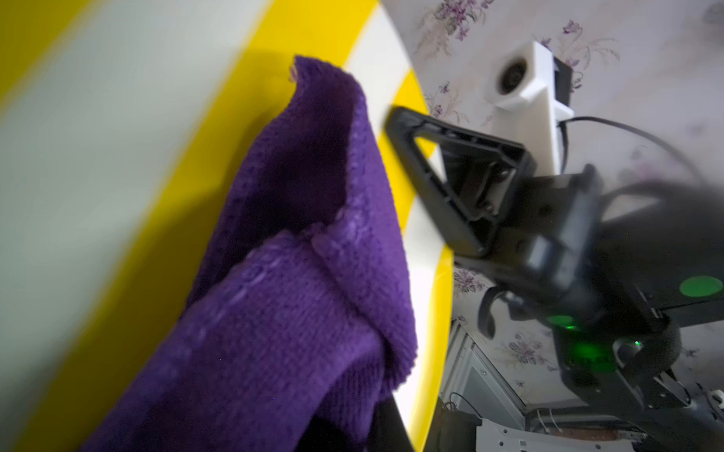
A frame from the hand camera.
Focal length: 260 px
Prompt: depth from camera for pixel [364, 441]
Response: About 63mm.

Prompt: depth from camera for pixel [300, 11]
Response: About 90mm.

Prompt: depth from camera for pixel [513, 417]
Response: About 710mm.

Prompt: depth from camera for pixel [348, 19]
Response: About 106mm.

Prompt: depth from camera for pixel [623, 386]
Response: About 178mm.

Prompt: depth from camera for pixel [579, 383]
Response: About 195mm.

